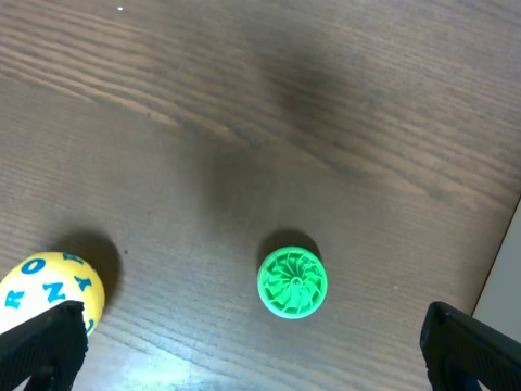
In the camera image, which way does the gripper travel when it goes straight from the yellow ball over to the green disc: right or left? Right.
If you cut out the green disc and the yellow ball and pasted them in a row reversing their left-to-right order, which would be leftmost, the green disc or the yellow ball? The green disc.
